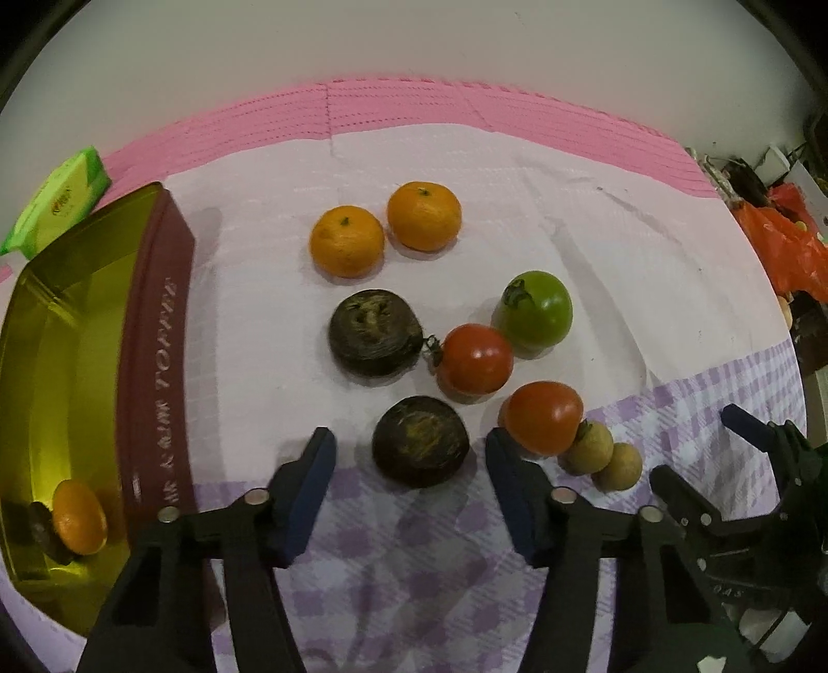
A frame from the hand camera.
What does the dark fruit @ (420, 438) measure across?
~3.5 cm.
Which is closest to the camera between the orange @ (424, 211) and the dark fruit @ (420, 438)?
The dark fruit.
what is distance between the dark fruit @ (420, 438) and the orange @ (424, 211)
~10.8 cm.
